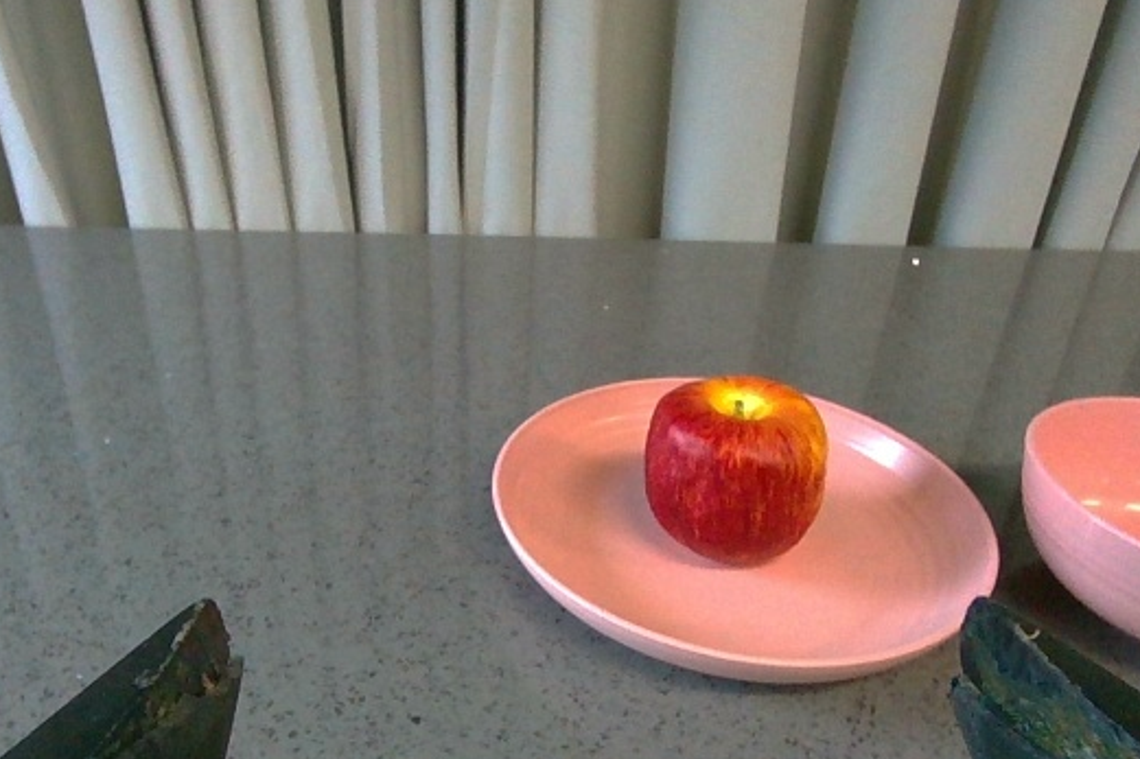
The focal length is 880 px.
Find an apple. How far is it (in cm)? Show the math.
Location: (736, 442)
Edges: (735, 377), (735, 563)
Span in pixels = 563 − 377 = 186 px
Actual span ≈ 7.2 cm
Distance = focal length × actual span / span in pixels = 880 × 7.2 / 186 = 34.1 cm
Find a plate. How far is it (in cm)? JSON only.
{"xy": [878, 585], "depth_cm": 33.7}
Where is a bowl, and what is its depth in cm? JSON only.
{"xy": [1110, 469], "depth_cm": 36.8}
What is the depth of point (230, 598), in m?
0.33
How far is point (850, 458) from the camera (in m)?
0.40
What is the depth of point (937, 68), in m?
0.66
